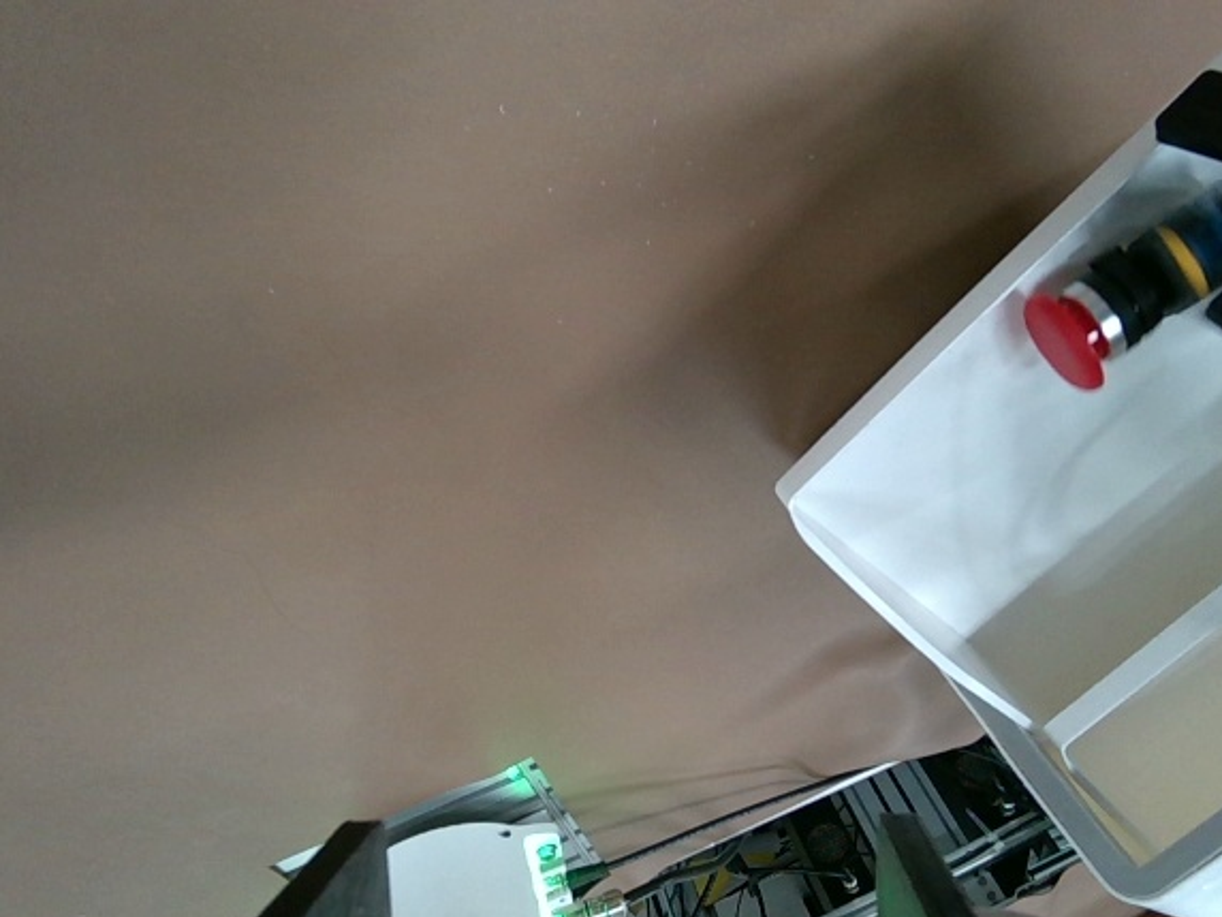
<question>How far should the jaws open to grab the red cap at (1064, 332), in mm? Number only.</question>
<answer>22</answer>
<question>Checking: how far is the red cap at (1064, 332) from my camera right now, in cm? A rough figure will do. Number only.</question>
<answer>29</answer>
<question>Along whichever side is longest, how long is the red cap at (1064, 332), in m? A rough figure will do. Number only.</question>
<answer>0.04</answer>
